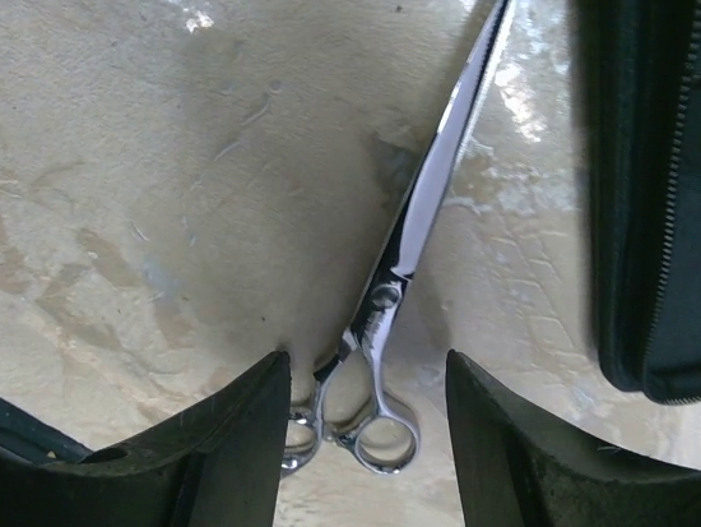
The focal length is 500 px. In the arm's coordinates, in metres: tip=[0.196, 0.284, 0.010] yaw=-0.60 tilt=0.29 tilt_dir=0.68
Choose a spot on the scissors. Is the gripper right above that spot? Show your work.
Scissors: at (366, 336)
Going straight down, the gripper lands at: (367, 358)
Offset right in the image ≈ 0.000 m
Offset up in the image ≈ 0.009 m
Image right, in the arm's axes = (cos(yaw), sin(yaw)) = (cos(-0.60), sin(-0.60)) = (0.825, -0.565)
Image up, in the arm's axes = (-sin(yaw), cos(yaw)) = (0.565, 0.825)
Move = offset right * image right + offset up * image up = 0.000 * (0.825, -0.565) + 0.009 * (0.565, 0.825) = (0.005, 0.007) m
Goal = tip + move = (0.196, 0.284) + (0.005, 0.007) = (0.201, 0.291) m
Length of the move = sqrt(0.005^2 + 0.007^2) = 0.009 m
Lined up (within 0.02 m)? 0.009 < 0.02, so yes
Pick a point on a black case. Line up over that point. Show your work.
Black case: at (681, 83)
Going straight down, the gripper lands at: (367, 358)
Offset right in the image ≈ 0.055 m
Offset up in the image ≈ 0.081 m
Image right, in the arm's axes = (cos(yaw), sin(yaw)) = (cos(-0.60), sin(-0.60)) = (0.825, -0.565)
Image up, in the arm's axes = (-sin(yaw), cos(yaw)) = (0.565, 0.825)
Move = offset right * image right + offset up * image up = 0.055 * (0.825, -0.565) + 0.081 * (0.565, 0.825) = (0.091, 0.036) m
Goal = tip + move = (0.196, 0.284) + (0.091, 0.036) = (0.287, 0.320) m
Length of the move = sqrt(0.091^2 + 0.036^2) = 0.098 m
Lined up before the move (within 0.02 m)? 0.098 >= 0.02, so no
